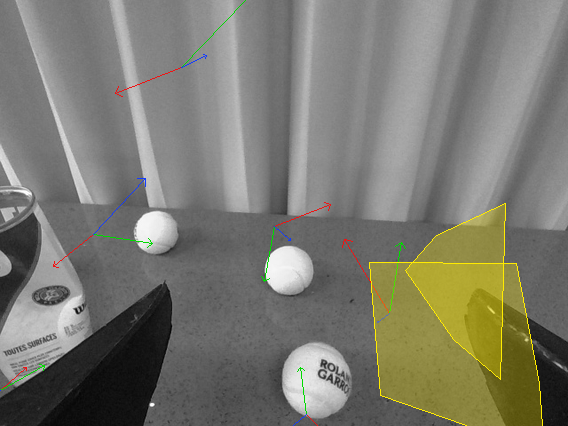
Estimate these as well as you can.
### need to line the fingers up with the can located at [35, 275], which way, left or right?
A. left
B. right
A.

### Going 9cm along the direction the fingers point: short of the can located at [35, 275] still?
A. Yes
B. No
A.

